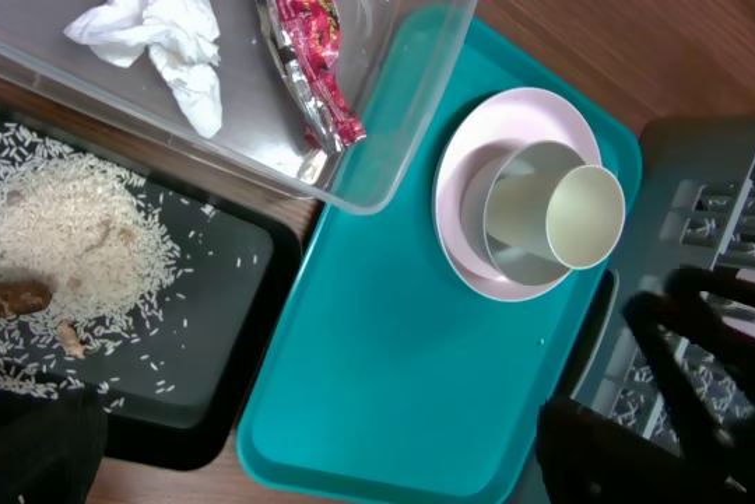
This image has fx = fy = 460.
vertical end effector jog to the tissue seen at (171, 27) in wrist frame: 7.5 centimetres up
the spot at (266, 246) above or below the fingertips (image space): above
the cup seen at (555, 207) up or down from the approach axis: down
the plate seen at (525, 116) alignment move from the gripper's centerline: 17.7 centimetres to the right and 0.5 centimetres up
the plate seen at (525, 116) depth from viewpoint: 39.8 centimetres
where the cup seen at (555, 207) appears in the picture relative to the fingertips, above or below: above
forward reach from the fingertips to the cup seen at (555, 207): 23.7 centimetres
